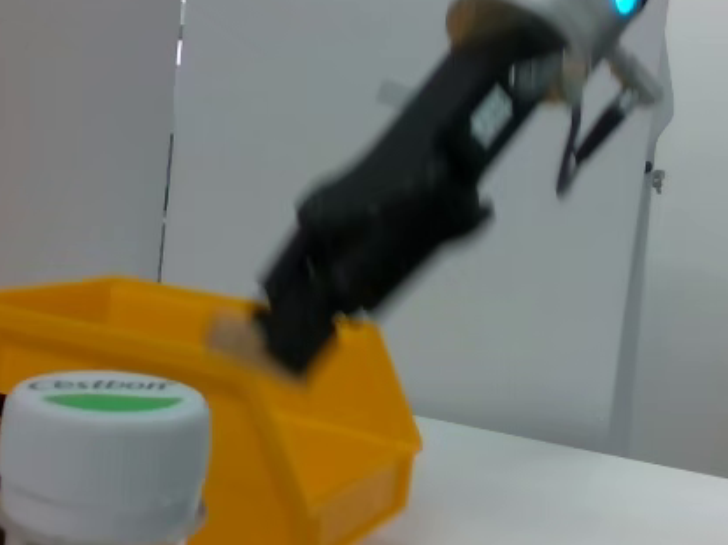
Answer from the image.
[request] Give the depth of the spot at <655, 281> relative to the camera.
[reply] Roughly 231.0 centimeters.
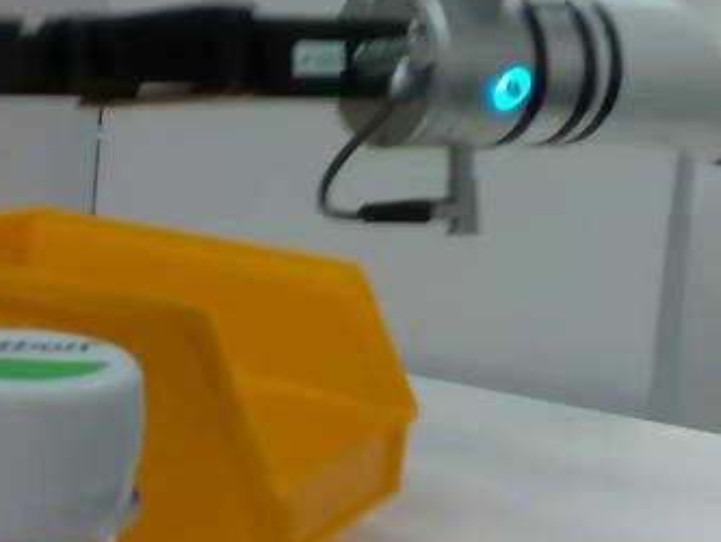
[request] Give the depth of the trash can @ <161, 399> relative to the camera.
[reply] Roughly 48.1 centimeters.
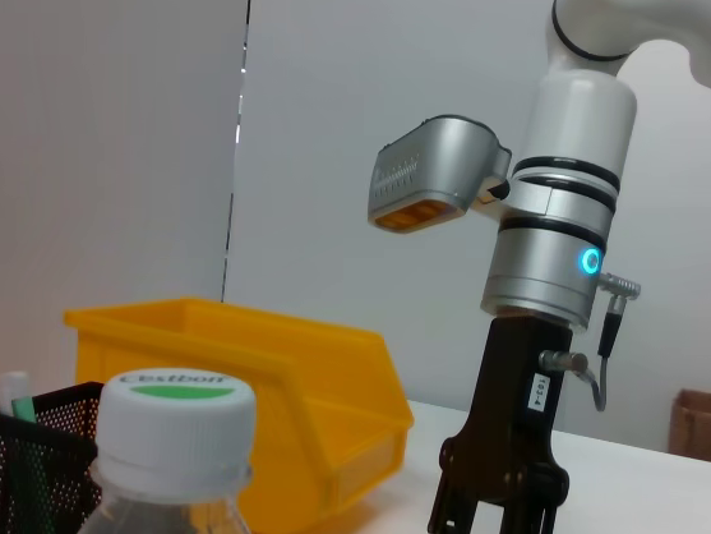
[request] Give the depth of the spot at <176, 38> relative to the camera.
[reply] Roughly 78.5 centimeters.
